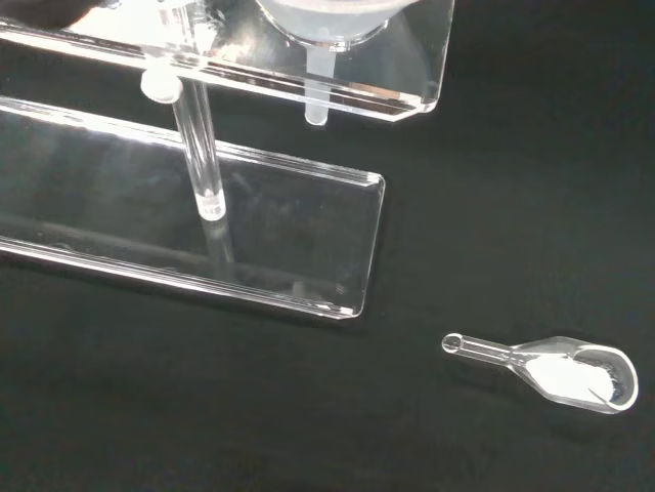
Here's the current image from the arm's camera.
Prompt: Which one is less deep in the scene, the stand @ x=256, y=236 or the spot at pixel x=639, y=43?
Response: Closer: the stand @ x=256, y=236

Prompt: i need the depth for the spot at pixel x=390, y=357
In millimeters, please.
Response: I'd estimate 355 millimeters.

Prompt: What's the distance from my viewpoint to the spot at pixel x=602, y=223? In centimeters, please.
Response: Estimated at 40.2 centimeters.

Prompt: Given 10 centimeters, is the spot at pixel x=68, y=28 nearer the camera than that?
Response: No

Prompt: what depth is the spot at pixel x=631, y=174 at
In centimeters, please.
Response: Roughly 41.9 centimeters from the viewpoint.

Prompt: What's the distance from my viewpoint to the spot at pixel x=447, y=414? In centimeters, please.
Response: About 34.4 centimeters.

